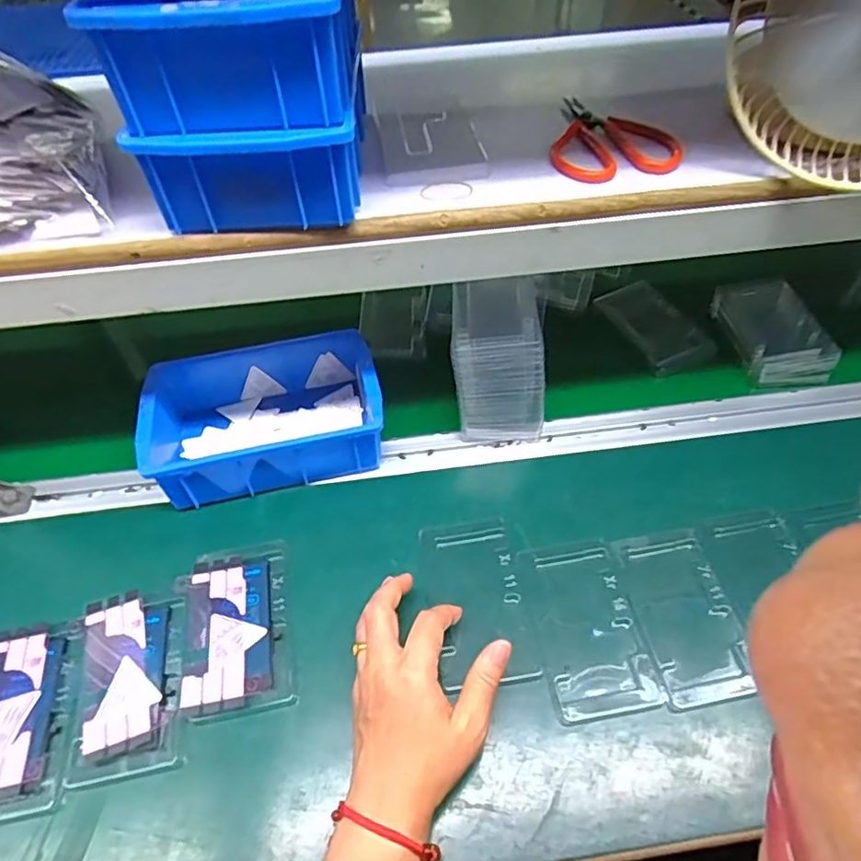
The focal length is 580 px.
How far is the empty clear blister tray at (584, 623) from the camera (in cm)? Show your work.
Endpoints: (563, 547), (616, 716)
True size: about 13.2 cm
Apparent size = sqrt((616 - 563)^2 + (716 - 547)^2) = 177 px
Depth = focal length * true size / apparent size = 580 * 13.2 / 177 = 43.3 cm
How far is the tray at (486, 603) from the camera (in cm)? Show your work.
Endpoints: (475, 524), (505, 683)
True size: about 12.6 cm
Apparent size = sqrt((505 - 475)^2 + (683 - 524)^2) = 162 px
Depth = focal length * true size / apparent size = 580 * 12.6 / 162 = 45.1 cm
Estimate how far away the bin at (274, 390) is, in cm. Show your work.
Endpoints: (134, 443), (383, 399)
True size: about 23.1 cm
Apparent size = sqrt((383 - 134)^2 + (443 - 399)^2) = 253 px
Depth = focal length * true size / apparent size = 580 * 23.1 / 253 = 53.0 cm
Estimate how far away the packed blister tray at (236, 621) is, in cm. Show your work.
Endpoints: (237, 549), (236, 714)
True size: about 12.5 cm
Apparent size = sqrt((237 - 236)^2 + (714 - 549)^2) = 165 px
Depth = focal length * true size / apparent size = 580 * 12.5 / 165 = 43.9 cm
